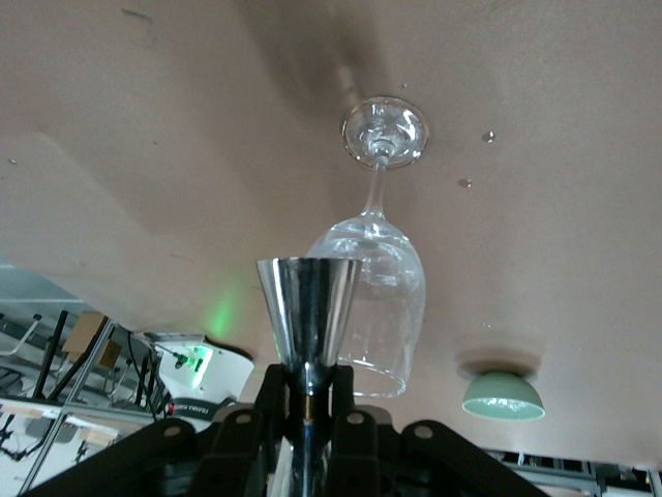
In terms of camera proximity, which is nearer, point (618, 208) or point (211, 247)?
point (618, 208)

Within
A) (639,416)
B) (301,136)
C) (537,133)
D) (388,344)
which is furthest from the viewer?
(639,416)

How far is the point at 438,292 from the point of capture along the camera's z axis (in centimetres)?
50.8

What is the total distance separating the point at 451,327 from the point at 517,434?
67.7 cm

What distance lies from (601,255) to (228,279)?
0.457 metres

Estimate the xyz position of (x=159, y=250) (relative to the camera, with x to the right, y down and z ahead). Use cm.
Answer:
(-23.4, -0.4, 53.7)

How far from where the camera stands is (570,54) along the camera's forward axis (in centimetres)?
24.4

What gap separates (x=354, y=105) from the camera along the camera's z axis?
0.984 feet

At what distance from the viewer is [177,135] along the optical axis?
1.167ft

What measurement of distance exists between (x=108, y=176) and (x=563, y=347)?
0.634 metres

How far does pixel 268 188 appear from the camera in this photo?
0.396 m

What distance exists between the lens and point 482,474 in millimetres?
94

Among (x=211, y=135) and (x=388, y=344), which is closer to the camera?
(x=388, y=344)

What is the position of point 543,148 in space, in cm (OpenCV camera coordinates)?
(15.9, -7.9, 30.3)

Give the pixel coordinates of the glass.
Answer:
[374, 291]

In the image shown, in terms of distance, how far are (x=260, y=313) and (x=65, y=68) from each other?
43.5 cm

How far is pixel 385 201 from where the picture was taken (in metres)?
0.383

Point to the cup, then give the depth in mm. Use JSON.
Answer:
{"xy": [307, 312], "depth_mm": 139}

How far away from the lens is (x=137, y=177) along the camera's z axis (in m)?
0.416
